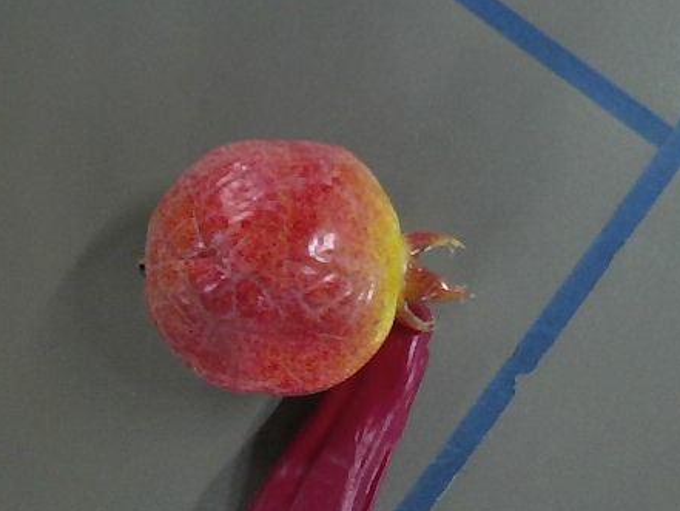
[request] What depth would a depth sensor at the camera report for pixel (343, 98) (cm)?
[reply] 25.6 centimetres
[request] Let me know the depth of pixel (323, 499). [cm]
[reply] 24.0 centimetres
[request] Say the depth of pixel (272, 20). [cm]
[reply] 25.6 centimetres
[request] For this image, determine the depth of pixel (91, 98). [cm]
[reply] 25.3 centimetres
[request] Could you check if pixel (185, 51) is closer to the camera than 55 centimetres?
[reply] yes
